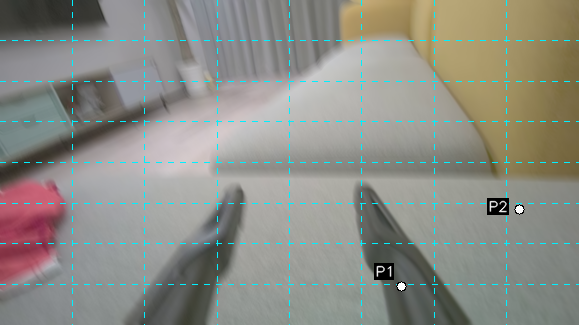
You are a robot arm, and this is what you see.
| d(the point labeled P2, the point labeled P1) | 24 centimetres |
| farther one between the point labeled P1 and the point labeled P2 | the point labeled P2 |
